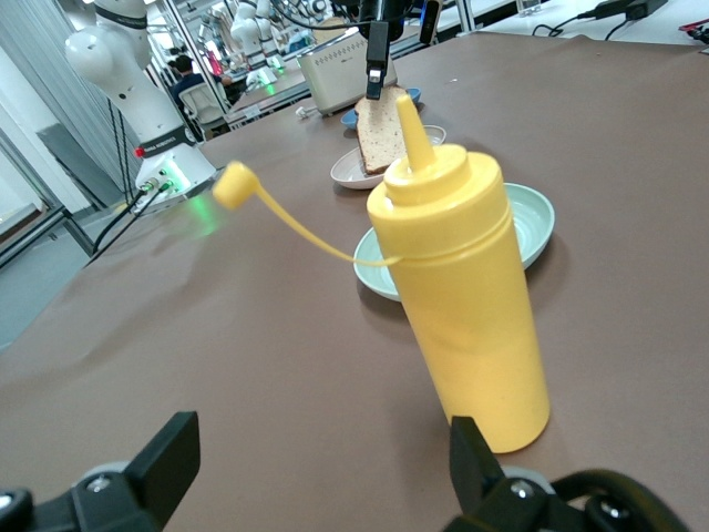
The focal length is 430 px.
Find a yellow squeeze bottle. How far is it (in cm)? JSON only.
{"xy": [439, 210], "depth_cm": 16.8}
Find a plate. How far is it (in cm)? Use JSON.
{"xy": [533, 210], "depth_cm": 42.3}
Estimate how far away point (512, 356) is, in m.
0.208
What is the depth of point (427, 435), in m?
0.280
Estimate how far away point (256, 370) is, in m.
0.401
